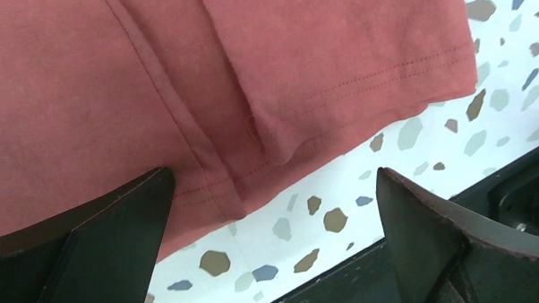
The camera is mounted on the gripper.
1. The gripper must shift which way to line up with the red cloth located at (226, 42), left or right? Tell me briefly.
Left, no doubt.
2. how far ahead of the gripper tips is the red cloth located at (226, 42) along its axis
Answer in cm. Tell me briefly.
Still 3 centimeters.
